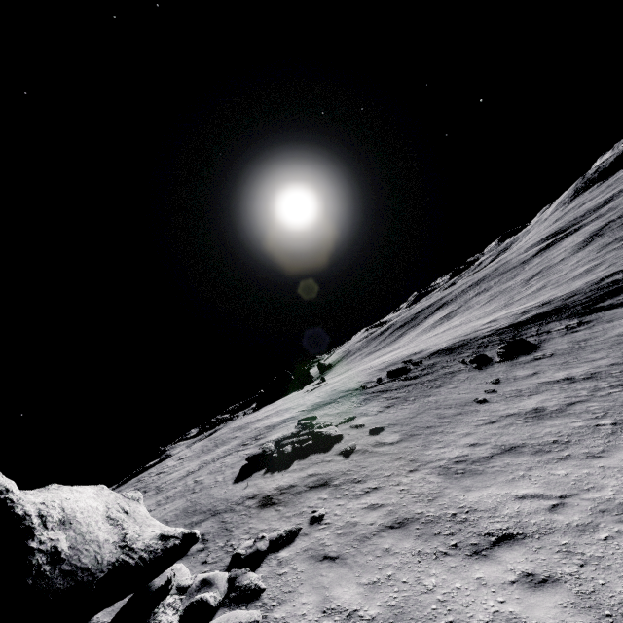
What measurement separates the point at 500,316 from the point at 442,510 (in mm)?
32211

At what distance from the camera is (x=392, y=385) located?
22.9m

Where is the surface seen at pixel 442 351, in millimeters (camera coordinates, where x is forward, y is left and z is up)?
(28016, -11775, -3633)

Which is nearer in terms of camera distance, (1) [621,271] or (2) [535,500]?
(2) [535,500]

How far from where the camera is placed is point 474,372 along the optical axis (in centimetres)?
1934

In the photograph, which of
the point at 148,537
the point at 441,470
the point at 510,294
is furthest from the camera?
the point at 510,294

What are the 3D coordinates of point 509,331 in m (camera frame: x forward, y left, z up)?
(26.14, -16.62, -1.67)

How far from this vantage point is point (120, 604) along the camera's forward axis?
294 inches

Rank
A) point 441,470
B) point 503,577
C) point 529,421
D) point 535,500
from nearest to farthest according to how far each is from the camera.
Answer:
point 503,577 < point 535,500 < point 441,470 < point 529,421

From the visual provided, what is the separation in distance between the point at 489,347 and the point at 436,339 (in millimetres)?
14347

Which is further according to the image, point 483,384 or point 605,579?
point 483,384

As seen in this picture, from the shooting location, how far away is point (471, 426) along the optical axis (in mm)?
11836

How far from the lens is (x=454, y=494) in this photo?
769 centimetres

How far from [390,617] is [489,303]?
56.9 m

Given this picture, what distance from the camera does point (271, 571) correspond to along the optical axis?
6.99m

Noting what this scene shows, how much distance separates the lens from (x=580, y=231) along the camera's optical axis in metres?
66.4

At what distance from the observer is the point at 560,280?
37.5 metres

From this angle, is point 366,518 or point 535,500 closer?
point 535,500

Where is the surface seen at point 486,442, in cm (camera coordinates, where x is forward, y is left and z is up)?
(1011, -567, -425)

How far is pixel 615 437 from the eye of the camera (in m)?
7.92

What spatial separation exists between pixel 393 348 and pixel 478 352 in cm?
5082

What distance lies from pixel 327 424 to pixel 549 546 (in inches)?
523

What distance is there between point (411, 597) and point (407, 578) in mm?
422
